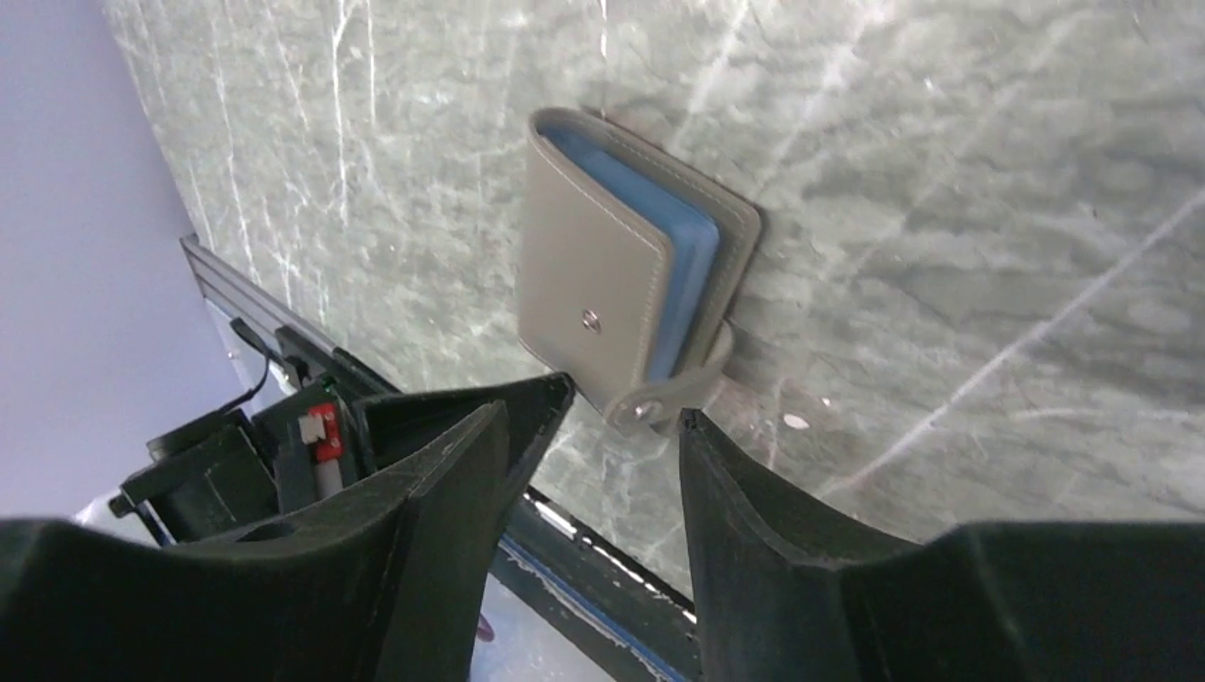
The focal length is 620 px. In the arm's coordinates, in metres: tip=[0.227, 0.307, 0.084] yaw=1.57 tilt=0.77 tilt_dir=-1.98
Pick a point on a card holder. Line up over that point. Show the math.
Card holder: at (596, 280)
Where the gripper would land: (750, 300)
Gap right in the picture ≈ -0.039 m
Gap up in the picture ≈ 0.005 m
Picture right, in the arm's axes = (cos(yaw), sin(yaw)) = (cos(1.57), sin(1.57)) = (0.001, 1.000)
Picture up, in the arm's axes = (-sin(yaw), cos(yaw)) = (-1.000, 0.001)
Move = gap right × picture right + gap up × picture up = -0.039 × (0.001, 1.000) + 0.005 × (-1.000, 0.001) = (-0.005, -0.039) m
Target = tip + move = (0.227, 0.307) + (-0.005, -0.039) = (0.222, 0.268) m
Distance to move = √((-0.005)² + (-0.039)²) = 0.039 m
Lined up to begin with (within 0.02 m)? 0.039 ≥ 0.02, so no
